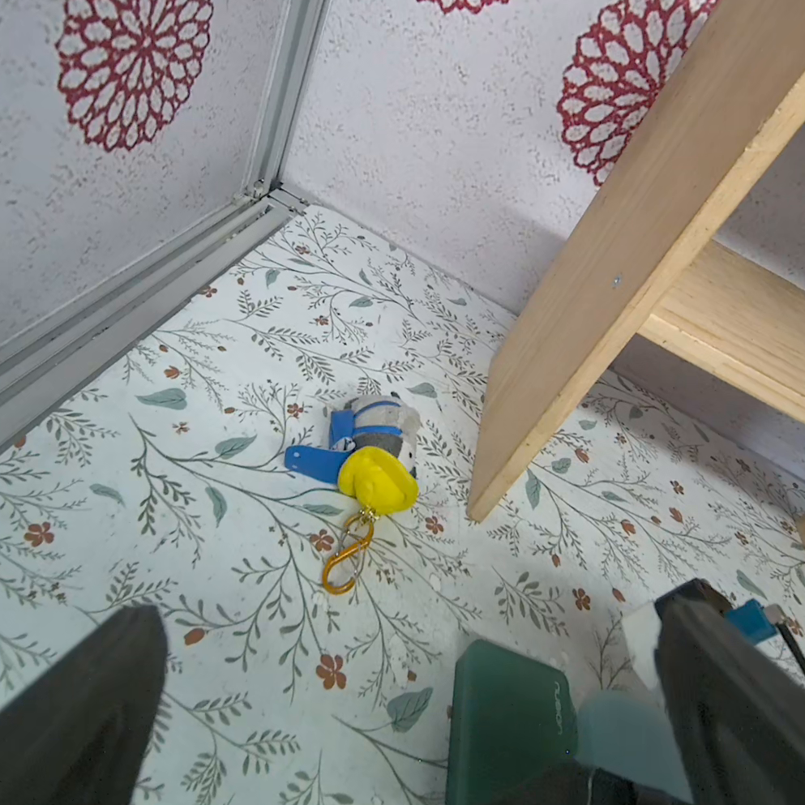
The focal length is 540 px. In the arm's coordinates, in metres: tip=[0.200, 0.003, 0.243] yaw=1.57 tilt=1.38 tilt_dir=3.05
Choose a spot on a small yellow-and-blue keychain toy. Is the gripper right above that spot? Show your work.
Small yellow-and-blue keychain toy: at (364, 463)
Going straight down, the gripper lands: below the picture
Error right in the picture ≈ 0.044 m
Error up in the picture ≈ 0.197 m
Picture right, in the arm's axes = (cos(yaw), sin(yaw)) = (cos(1.57), sin(1.57)) = (0.001, 1.000)
Picture up, in the arm's axes = (-sin(yaw), cos(yaw)) = (-1.000, 0.001)
Move = error right × picture right + error up × picture up = 0.044 × (0.001, 1.000) + 0.197 × (-1.000, 0.001) = (-0.197, 0.044) m
Target = tip + move = (0.200, 0.003) + (-0.197, 0.044) = (0.003, 0.047) m
Length of the move = √((-0.197)² + 0.044²) = 0.202 m
Lined up (within 0.02 m)? 0.202 ≥ 0.02, so no
